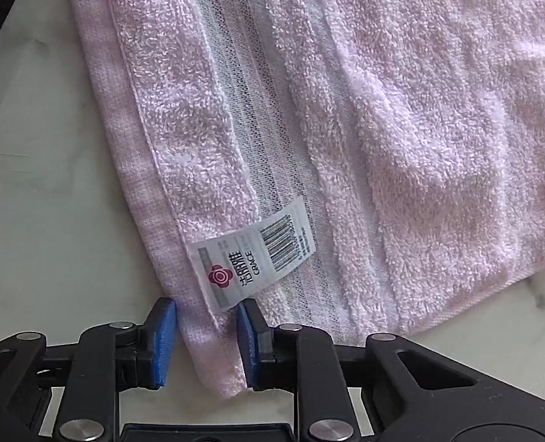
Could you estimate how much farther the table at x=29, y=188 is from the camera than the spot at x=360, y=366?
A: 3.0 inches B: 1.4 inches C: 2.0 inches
C
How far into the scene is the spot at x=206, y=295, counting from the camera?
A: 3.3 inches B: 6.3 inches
B
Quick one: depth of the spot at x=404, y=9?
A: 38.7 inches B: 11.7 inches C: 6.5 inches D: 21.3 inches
C
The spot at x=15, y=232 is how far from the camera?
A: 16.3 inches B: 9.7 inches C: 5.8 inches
C
